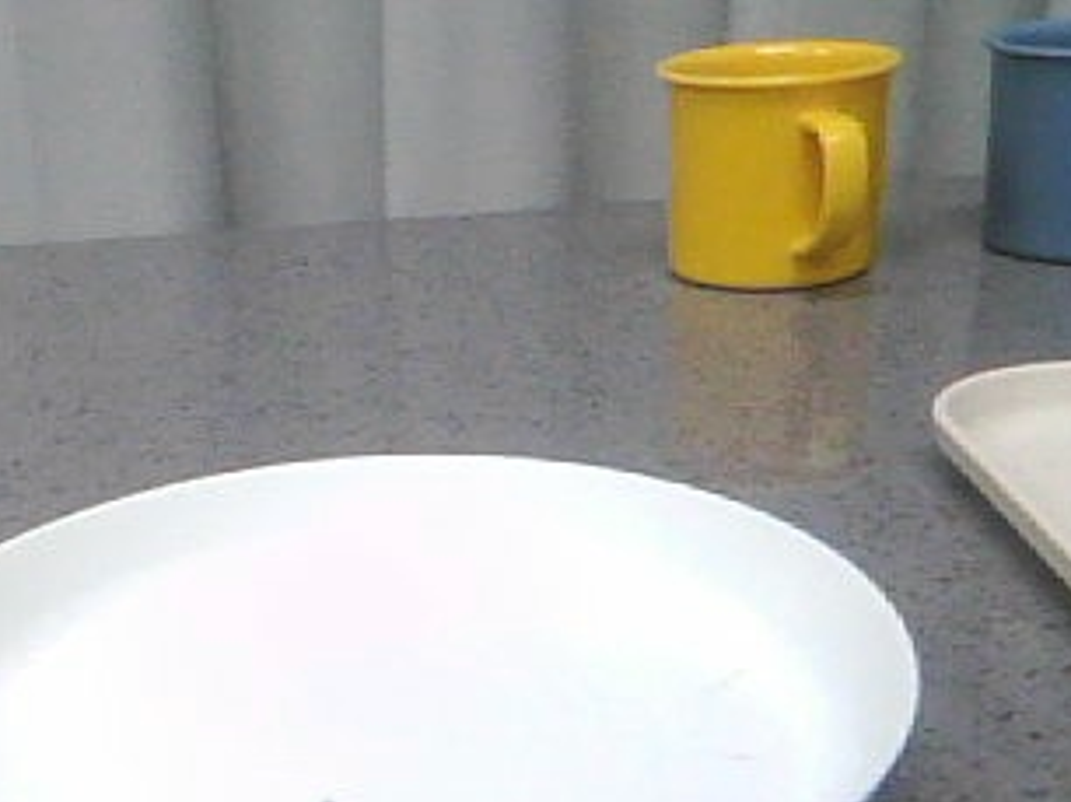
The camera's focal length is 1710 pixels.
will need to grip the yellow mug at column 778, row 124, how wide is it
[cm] 6.7 cm
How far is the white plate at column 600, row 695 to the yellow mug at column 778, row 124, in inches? 11.5 in
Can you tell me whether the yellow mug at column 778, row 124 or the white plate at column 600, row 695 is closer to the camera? the white plate
